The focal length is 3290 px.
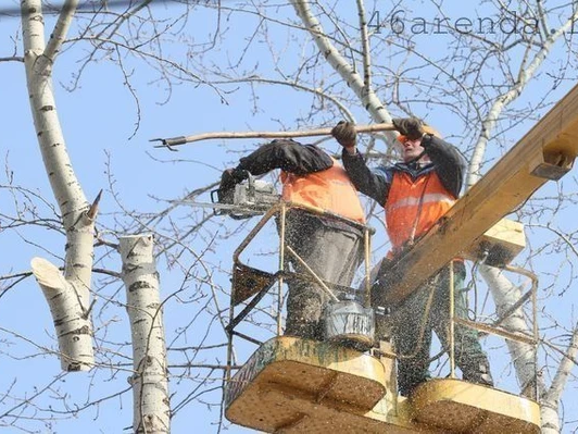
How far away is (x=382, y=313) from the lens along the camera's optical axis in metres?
21.0

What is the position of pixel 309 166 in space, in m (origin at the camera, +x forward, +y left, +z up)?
(20.88, -0.13, 0.32)

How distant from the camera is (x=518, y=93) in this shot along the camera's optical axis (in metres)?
26.7

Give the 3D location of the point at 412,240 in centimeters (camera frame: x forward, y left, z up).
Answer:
(2091, -78, -15)

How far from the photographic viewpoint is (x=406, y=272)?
2072 centimetres

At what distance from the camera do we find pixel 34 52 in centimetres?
2120

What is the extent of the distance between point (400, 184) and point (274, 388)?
2.45 metres

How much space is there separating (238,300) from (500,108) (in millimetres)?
5503

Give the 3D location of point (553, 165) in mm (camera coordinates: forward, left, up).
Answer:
(19048, -1534, 296)

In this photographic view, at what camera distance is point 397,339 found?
69.2ft

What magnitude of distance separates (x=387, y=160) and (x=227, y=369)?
5.95 meters

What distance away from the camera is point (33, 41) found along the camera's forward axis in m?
21.3

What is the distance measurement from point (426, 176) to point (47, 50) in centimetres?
258

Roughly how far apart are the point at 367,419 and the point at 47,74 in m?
3.18

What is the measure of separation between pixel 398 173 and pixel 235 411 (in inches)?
93.1

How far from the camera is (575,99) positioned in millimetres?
18611

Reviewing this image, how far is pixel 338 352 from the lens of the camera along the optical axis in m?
19.1

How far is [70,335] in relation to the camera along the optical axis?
65.5 feet
